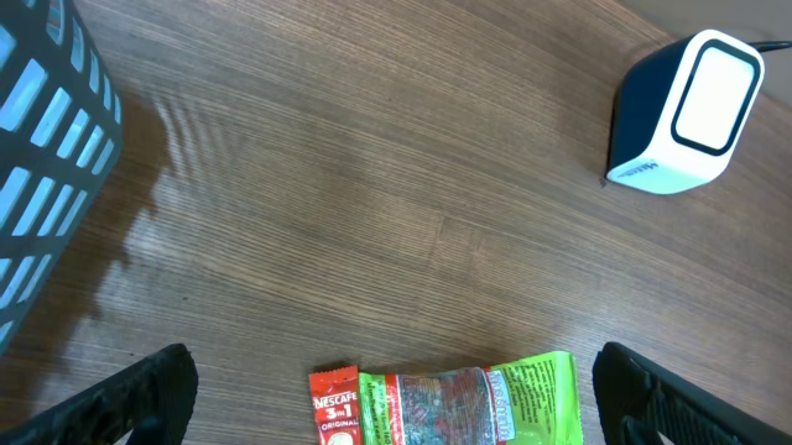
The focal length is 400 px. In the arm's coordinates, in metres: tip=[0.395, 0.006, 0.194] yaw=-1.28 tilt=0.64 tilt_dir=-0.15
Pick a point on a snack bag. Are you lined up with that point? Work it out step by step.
Snack bag: at (507, 403)
Going straight down, the gripper lands at: (310, 301)
Error right in the picture: about 0.137 m
Error up in the picture: about -0.072 m
Picture right, in the arm's axes = (cos(yaw), sin(yaw)) = (cos(-1.28), sin(-1.28)) = (0.287, -0.958)
Picture up, in the arm's axes = (-sin(yaw), cos(yaw)) = (0.958, 0.287)
Move = error right * picture right + error up * picture up = 0.137 * (0.287, -0.958) + (-0.072) * (0.958, 0.287) = (-0.030, -0.152) m
New position = tip + move = (0.395, 0.006) + (-0.030, -0.152) = (0.365, -0.146) m
Length of the move = sqrt((-0.030)^2 + (-0.152)^2) = 0.155 m
Lined up (within 0.02 m)? 0.155 >= 0.02, so no
